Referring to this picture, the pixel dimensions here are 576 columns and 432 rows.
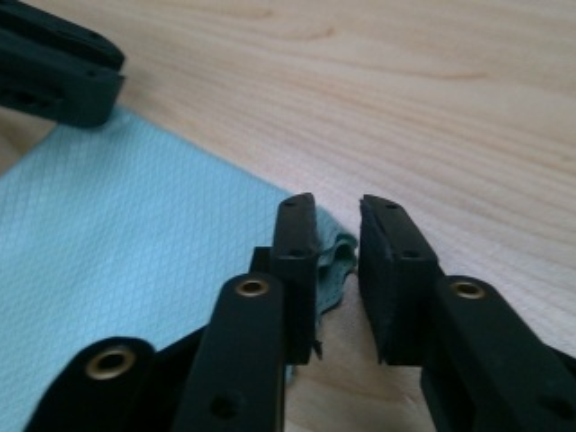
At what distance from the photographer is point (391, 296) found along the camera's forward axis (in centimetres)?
7.3

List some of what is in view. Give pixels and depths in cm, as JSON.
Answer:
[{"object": "cloth", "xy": [105, 243], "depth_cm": 13.4}]

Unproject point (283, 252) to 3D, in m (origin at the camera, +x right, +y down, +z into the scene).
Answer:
(-0.001, 0.007, 0.073)

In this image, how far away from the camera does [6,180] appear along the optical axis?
0.473ft

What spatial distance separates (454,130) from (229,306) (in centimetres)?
10.6

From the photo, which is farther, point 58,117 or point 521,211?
point 58,117

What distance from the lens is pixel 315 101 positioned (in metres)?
0.150

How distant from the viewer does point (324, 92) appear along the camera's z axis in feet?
0.496

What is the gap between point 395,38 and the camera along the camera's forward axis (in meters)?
0.159

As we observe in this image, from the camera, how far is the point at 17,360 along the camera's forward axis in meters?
0.120

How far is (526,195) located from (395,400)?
0.073m

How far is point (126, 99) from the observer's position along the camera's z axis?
169 mm

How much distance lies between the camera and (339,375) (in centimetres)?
10.3

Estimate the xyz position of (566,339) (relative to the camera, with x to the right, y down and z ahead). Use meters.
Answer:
(0.071, 0.032, 0.097)

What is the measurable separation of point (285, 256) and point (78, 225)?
0.321ft

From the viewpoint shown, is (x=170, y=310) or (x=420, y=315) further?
(x=170, y=310)

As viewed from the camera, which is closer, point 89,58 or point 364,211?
point 364,211

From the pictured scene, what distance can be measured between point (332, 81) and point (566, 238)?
0.097 meters
